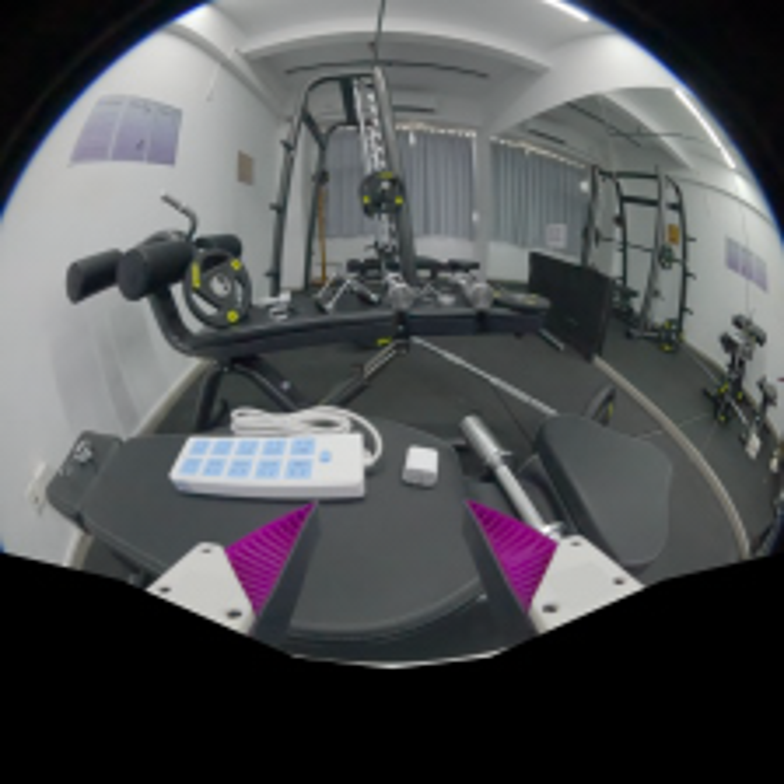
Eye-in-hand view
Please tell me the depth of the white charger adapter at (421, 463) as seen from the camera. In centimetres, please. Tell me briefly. The depth of the white charger adapter at (421, 463) is 40.1 cm.
